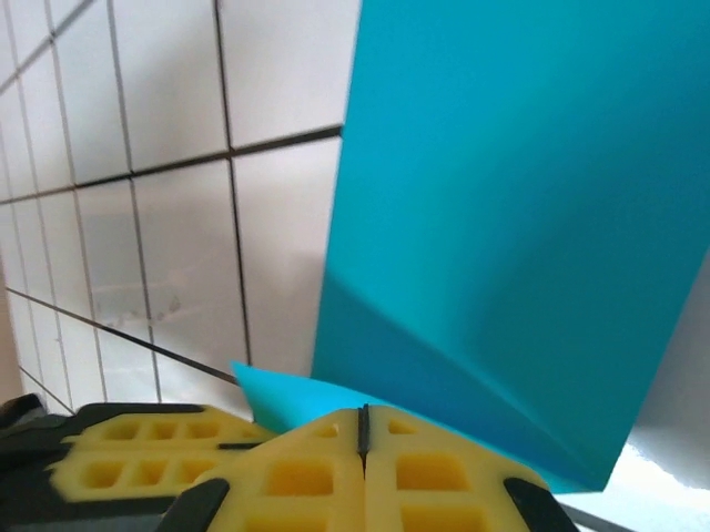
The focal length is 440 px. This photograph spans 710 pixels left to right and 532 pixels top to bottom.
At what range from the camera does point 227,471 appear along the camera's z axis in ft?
0.22

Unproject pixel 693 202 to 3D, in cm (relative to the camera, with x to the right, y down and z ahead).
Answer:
(6.4, -1.3, 8.1)

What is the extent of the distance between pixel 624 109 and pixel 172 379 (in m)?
0.24

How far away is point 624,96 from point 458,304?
58 mm

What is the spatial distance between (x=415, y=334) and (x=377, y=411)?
0.139 feet

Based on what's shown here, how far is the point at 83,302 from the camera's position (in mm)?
335

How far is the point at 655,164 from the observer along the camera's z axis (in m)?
0.08

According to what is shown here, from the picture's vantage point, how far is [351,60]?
12.9cm

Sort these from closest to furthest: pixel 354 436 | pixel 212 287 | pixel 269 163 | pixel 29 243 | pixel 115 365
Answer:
pixel 354 436 → pixel 269 163 → pixel 212 287 → pixel 115 365 → pixel 29 243

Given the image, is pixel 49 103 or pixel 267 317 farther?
pixel 49 103

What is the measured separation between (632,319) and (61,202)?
1.252 ft

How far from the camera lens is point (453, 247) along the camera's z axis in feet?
0.37

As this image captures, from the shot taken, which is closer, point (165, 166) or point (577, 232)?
point (577, 232)

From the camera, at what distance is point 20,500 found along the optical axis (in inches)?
4.17

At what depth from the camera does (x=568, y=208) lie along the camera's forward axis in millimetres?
96

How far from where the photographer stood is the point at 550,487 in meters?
0.10

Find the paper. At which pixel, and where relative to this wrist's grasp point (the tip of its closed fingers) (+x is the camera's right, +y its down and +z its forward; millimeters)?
[521,200], offset (37, -51, 9)

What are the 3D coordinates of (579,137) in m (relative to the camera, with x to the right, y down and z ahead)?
(0.048, -0.028, 0.092)
